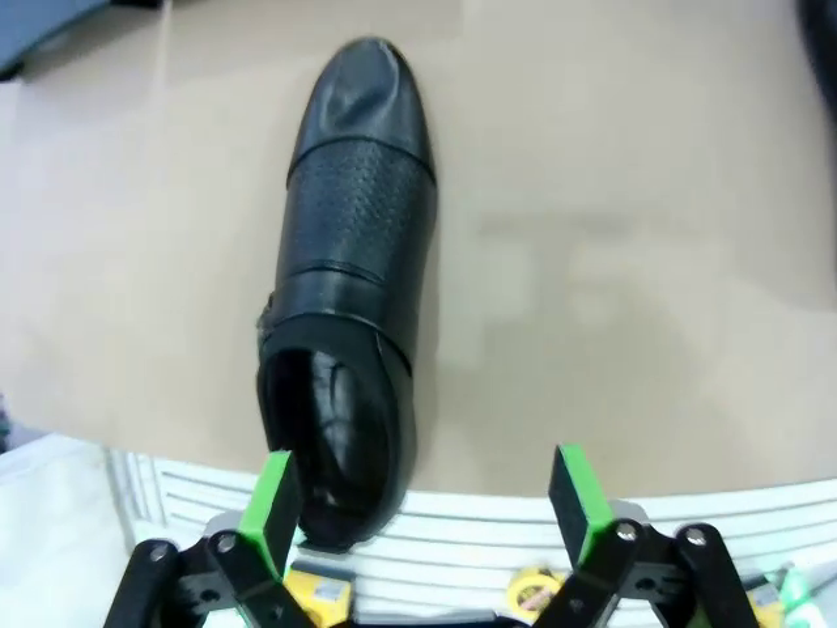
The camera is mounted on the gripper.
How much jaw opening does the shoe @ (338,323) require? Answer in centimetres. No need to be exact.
7
